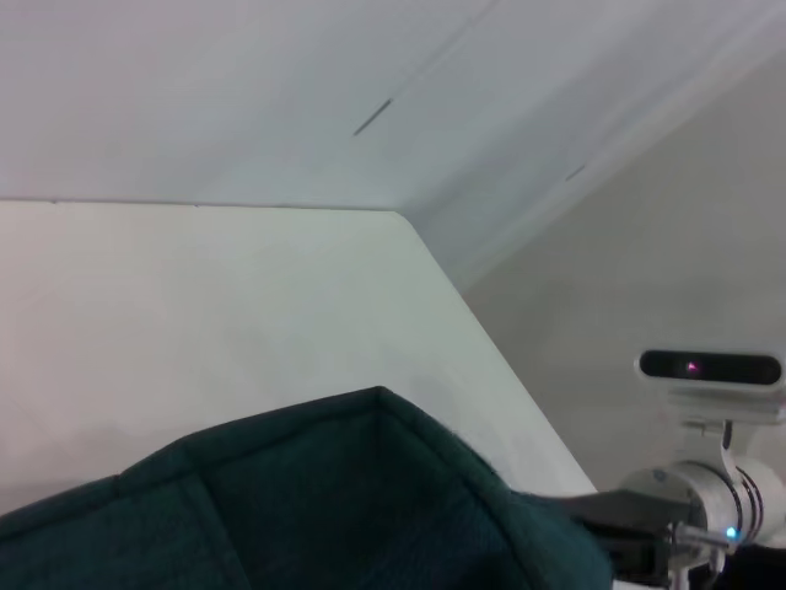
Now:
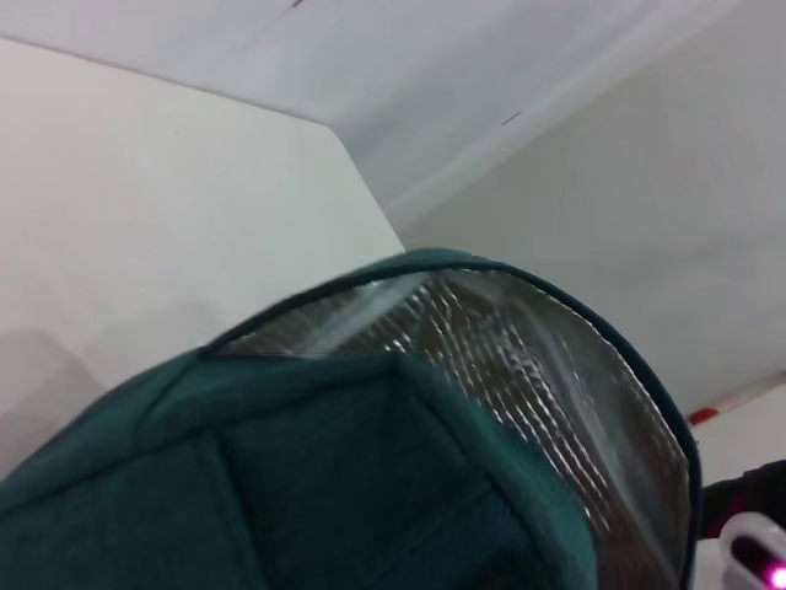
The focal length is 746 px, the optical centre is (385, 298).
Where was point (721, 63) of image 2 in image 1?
[782, 97]
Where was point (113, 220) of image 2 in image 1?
[213, 342]
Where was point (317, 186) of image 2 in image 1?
[386, 272]
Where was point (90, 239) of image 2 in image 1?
[196, 361]
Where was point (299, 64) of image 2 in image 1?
[361, 173]
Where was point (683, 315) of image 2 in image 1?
[770, 346]
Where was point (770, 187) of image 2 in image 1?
out of view
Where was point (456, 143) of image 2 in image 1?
[520, 202]
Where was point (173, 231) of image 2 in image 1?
[262, 341]
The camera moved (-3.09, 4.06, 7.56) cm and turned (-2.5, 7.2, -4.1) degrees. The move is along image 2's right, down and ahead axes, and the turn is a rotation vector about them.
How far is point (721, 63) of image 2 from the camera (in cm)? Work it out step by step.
Match in image 1: (782, 97)
Lens distortion: small
Corrected for the turn = (782, 97) rotated by (2.5, -7.2, 4.1) degrees = (686, 99)
Parallax in y = 99 - 63 = 36 px
Pixels from centre = 99 - 298 = -199 px
Depth = (focal length · move down - pixels from centre · move ahead) / parallax = (746 · 4.06 - (-199) · 7.56) / 36 = (3028.76 - (-1504.44)) / 36 = 4533.2 / 36 = 125.9 cm
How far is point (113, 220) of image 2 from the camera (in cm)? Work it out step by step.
Match in image 1: (213, 342)
Lens distortion: small
Corrected for the turn = (213, 342) rotated by (2.5, -7.2, 4.1) degrees = (109, 294)
Parallax in y = 294 - 220 = 74 px
Pixels from centre = 294 - 298 = -4 px
Depth = (focal length · move down - pixels from centre · move ahead) / parallax = (746 · 4.06 - (-4) · 7.56) / 74 = (3028.76 - (-30.24)) / 74 = 3059 / 74 = 41.3 cm
